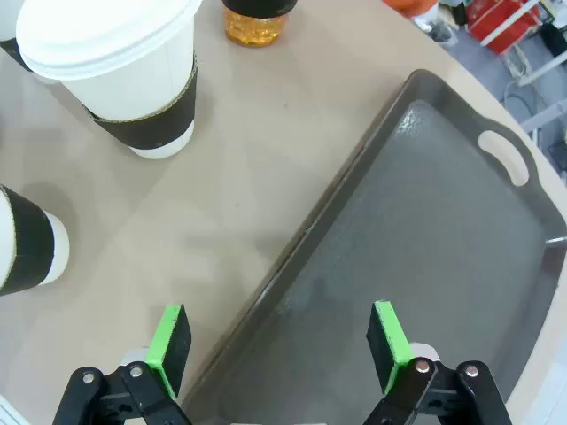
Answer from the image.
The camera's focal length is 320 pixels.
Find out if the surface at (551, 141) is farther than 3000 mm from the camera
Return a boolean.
false
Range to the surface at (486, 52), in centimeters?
153.7 cm
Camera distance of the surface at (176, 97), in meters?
0.165 m
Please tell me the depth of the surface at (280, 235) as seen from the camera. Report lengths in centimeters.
25.3 cm
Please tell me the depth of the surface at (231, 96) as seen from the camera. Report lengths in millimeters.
261 mm
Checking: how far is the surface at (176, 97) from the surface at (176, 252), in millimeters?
121 mm
